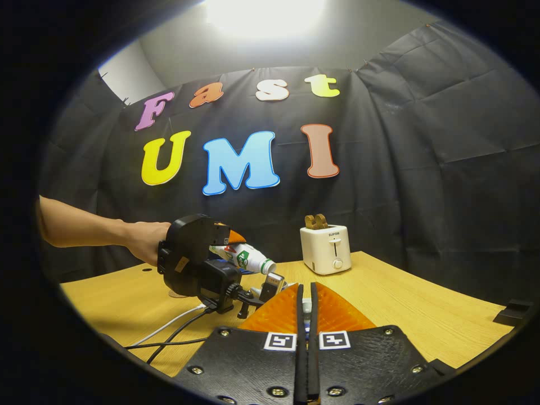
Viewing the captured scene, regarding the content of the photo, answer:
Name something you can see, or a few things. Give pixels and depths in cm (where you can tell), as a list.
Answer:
- cream toaster [326,248]: 49.4 cm
- bottle [244,257]
- teapot lid [306,306]
- table [418,304]: 18.7 cm

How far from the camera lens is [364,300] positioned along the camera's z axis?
282 mm

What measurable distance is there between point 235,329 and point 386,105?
1027 mm

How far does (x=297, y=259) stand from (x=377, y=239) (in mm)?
367

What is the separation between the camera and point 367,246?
0.679 meters

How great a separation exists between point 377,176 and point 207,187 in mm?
773

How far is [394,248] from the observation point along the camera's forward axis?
0.570 metres

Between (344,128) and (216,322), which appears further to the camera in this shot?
(344,128)

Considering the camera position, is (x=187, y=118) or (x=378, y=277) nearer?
(x=378, y=277)

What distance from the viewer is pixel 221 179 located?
80.1 cm

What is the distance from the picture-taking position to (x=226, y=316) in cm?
31.2

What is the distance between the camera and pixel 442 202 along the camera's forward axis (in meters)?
0.384

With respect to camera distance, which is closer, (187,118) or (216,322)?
(216,322)

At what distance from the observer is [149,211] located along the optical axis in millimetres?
800

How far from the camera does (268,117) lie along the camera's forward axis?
852mm

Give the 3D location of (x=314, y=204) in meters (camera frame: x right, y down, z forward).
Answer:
(0.194, 0.010, 0.771)

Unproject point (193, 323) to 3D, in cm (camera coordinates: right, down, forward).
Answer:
(-18.4, 28.7, 27.6)

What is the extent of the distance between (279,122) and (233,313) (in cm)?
91.1
